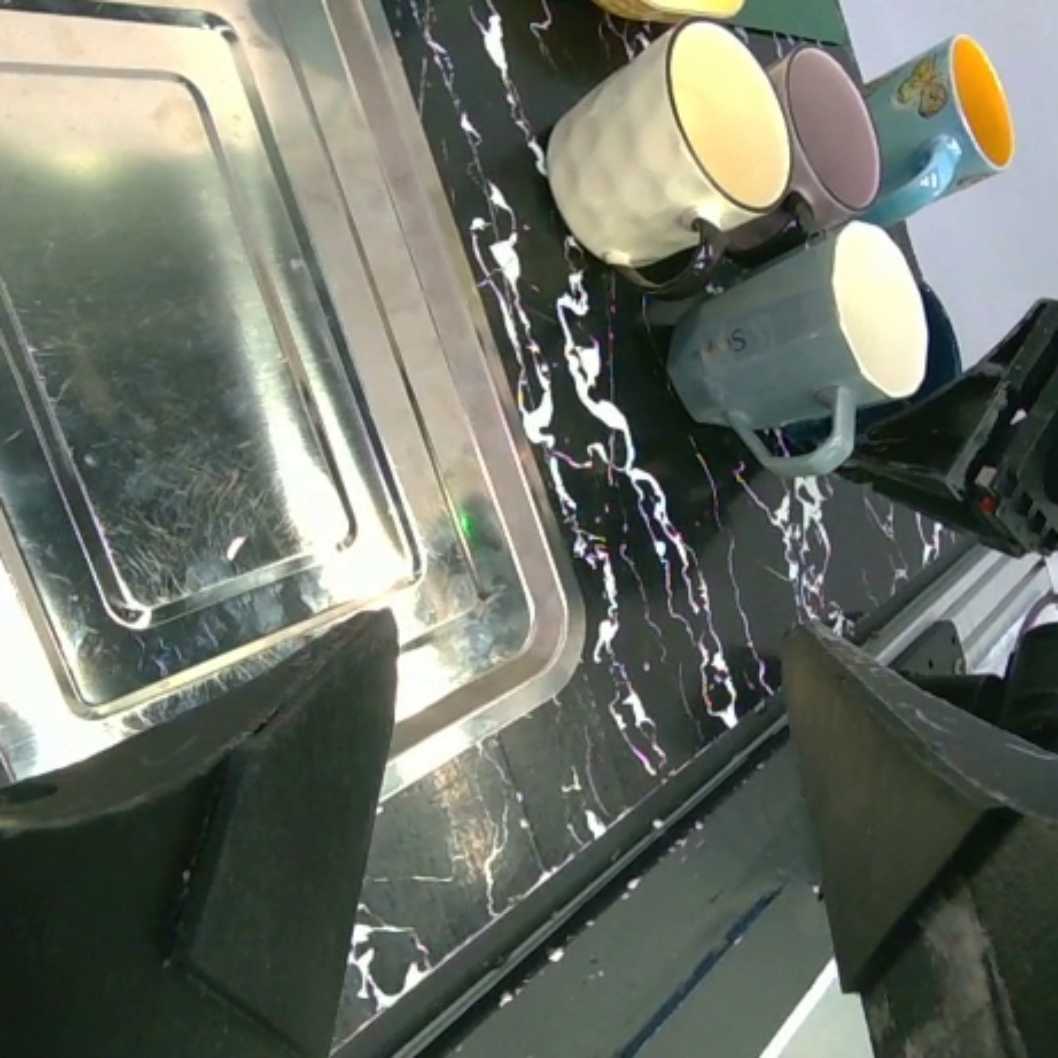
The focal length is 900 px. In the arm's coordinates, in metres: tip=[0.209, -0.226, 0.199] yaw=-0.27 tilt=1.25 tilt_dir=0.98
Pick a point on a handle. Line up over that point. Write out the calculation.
Handle: pixel (836, 448)
Spot straight below the gripper: (189, 685)
Gap right in the image: about 0.225 m
Gap up in the image: about 0.109 m
Image right, in the arm's axes = (cos(yaw), sin(yaw)) = (cos(-0.27), sin(-0.27)) = (0.964, -0.267)
Image up, in the arm's axes = (-sin(yaw), cos(yaw)) = (0.267, 0.964)
Move = gap right * image right + gap up * image up = 0.225 * (0.964, -0.267) + 0.109 * (0.267, 0.964) = (0.246, 0.045) m
Target = tip + move = (0.209, -0.226) + (0.246, 0.045) = (0.455, -0.181) m
Length of the move = sqrt(0.246^2 + 0.045^2) = 0.250 m
Already lined up (within 0.02 m)? 0.250 >= 0.02, so no
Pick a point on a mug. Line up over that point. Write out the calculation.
Mug: pixel (673, 154)
Spot straight below the gripper: (189, 685)
Gap right in the image: about 0.141 m
Gap up in the image: about 0.223 m
Image right, in the arm's axes = (cos(yaw), sin(yaw)) = (cos(-0.27), sin(-0.27)) = (0.964, -0.267)
Image up, in the arm's axes = (-sin(yaw), cos(yaw)) = (0.267, 0.964)
Move = gap right * image right + gap up * image up = 0.141 * (0.964, -0.267) + 0.223 * (0.267, 0.964) = (0.195, 0.177) m
Target = tip + move = (0.209, -0.226) + (0.195, 0.177) = (0.404, -0.049) m
Length of the move = sqrt(0.195^2 + 0.177^2) = 0.263 m
Already lined up (within 0.02 m)? 0.263 >= 0.02, so no
